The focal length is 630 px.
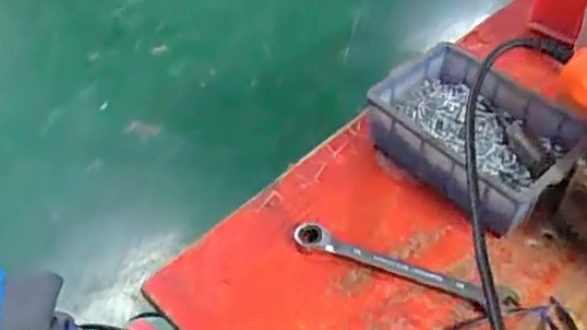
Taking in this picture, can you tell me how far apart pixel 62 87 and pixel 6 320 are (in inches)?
62.38

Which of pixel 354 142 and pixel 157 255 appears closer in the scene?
pixel 354 142

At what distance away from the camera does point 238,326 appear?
41.5cm

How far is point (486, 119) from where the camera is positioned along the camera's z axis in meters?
0.49

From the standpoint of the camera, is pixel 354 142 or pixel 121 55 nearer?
pixel 354 142

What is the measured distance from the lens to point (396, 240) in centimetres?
46.1

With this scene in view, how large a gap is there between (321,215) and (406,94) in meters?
0.12

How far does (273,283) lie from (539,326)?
0.17 metres

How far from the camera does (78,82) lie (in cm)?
191.0

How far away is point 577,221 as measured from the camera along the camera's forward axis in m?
0.43

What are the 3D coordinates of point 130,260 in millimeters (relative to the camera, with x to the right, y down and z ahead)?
(-368, 215, 1435)

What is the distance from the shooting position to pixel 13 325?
474 mm

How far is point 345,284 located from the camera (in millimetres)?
431

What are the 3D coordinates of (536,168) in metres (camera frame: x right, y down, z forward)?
(0.173, 0.003, 0.452)

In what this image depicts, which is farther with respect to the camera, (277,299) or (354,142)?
(354,142)

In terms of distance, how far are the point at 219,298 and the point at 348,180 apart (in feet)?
0.46

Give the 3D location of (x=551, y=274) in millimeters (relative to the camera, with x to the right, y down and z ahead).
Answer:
(175, 74, 429)

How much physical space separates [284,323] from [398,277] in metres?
0.08

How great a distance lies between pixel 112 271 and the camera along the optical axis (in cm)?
143.2

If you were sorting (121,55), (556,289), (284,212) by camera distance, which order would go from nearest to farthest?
(556,289), (284,212), (121,55)

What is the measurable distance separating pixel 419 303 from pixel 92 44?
168.9cm

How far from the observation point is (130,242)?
1.49 m

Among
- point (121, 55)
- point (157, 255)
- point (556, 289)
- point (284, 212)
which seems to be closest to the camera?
point (556, 289)
